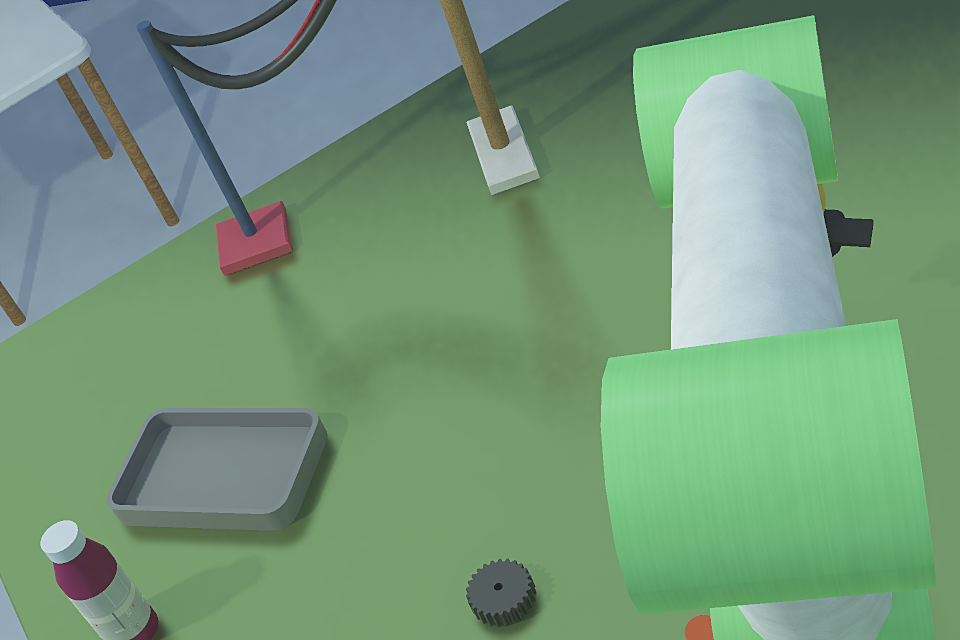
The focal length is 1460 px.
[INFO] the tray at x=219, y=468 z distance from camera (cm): 126.9
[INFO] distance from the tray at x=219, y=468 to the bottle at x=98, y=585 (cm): 19.2
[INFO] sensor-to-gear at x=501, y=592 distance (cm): 107.6
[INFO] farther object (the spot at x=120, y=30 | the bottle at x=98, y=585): spot at x=120, y=30
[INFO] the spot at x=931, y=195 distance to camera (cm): 126.4
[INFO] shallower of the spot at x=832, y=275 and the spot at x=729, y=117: spot at x=832, y=275
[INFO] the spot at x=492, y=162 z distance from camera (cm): 144.8
